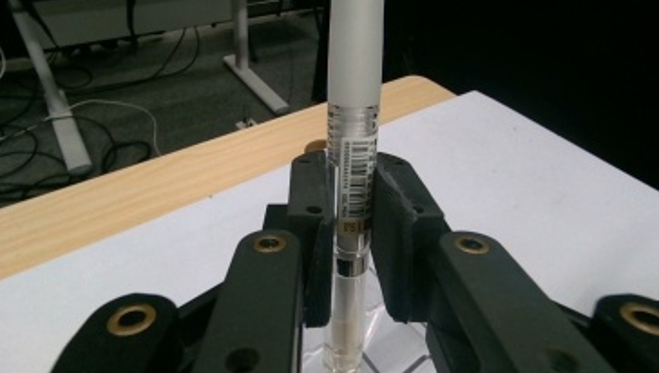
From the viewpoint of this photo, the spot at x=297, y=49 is 2.310 meters away.
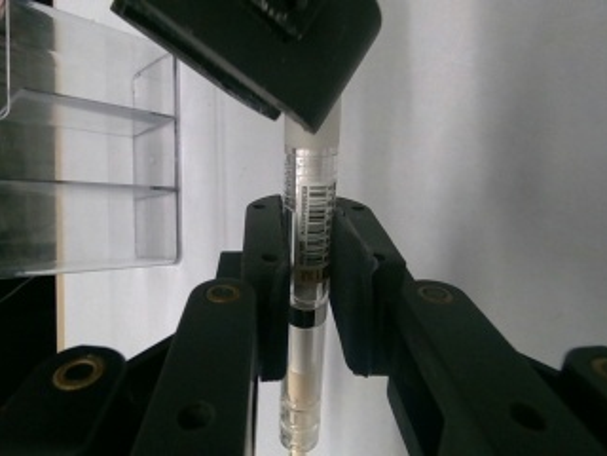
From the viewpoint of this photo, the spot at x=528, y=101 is 0.117 meters away.
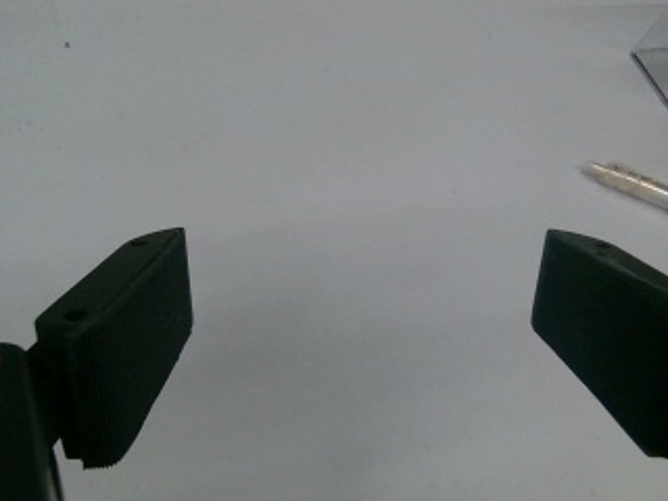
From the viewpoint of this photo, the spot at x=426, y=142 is 0.255 meters away.
